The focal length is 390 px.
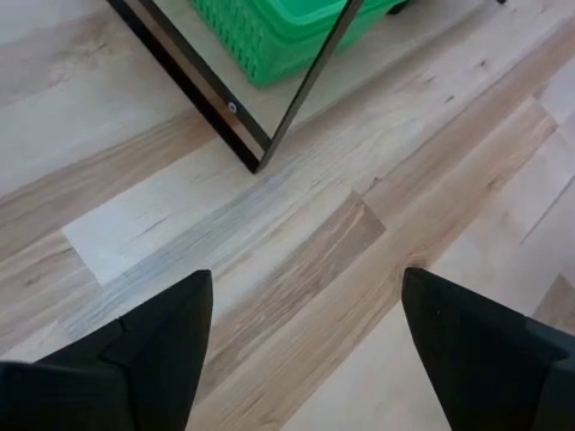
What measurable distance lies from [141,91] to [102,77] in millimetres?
28

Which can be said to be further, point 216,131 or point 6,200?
point 216,131

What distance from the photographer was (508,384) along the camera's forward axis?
2.64 inches

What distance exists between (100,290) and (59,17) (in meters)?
0.201

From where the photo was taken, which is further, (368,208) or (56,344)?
(368,208)

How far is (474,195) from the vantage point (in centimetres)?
35.1

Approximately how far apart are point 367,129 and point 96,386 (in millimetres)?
315

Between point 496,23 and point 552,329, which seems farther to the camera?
point 496,23

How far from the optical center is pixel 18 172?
0.229 m

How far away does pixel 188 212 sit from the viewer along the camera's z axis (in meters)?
0.258

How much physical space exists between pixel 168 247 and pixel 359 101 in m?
0.209

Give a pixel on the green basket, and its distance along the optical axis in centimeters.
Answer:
(280, 30), 19.2 centimeters

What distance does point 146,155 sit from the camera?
260mm

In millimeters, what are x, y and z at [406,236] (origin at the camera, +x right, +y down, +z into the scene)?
(94, 17, 311)

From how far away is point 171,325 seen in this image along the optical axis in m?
0.073

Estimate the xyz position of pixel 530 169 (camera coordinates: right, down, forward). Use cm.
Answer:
(23.7, -4.5, 38.8)

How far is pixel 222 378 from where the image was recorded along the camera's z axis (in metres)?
0.230

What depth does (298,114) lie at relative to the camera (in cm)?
25.7
